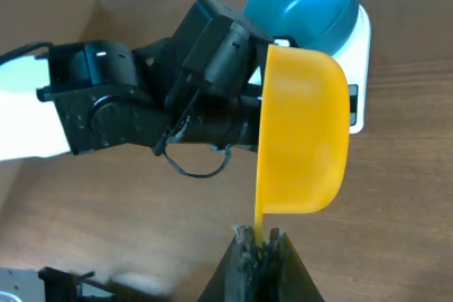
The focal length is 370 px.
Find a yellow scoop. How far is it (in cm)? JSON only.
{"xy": [305, 93], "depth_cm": 10.2}
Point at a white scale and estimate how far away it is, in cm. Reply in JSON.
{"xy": [352, 54], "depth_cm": 49.2}
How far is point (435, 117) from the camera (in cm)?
42.1
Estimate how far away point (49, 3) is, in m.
1.012
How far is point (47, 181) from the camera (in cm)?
81.4
